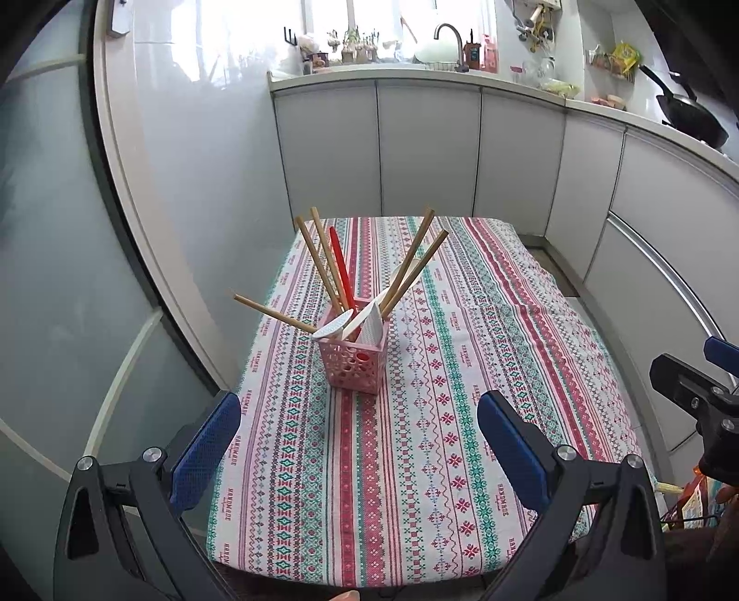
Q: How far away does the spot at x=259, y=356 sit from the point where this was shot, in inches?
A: 16.4 inches.
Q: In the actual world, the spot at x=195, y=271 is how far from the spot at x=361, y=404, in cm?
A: 48.0 centimetres.
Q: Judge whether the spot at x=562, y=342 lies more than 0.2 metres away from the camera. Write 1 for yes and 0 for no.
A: 1
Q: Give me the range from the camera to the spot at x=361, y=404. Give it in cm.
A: 35.5 centimetres.
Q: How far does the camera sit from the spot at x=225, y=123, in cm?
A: 59.0 centimetres.
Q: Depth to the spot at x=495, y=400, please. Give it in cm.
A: 9.4 centimetres.
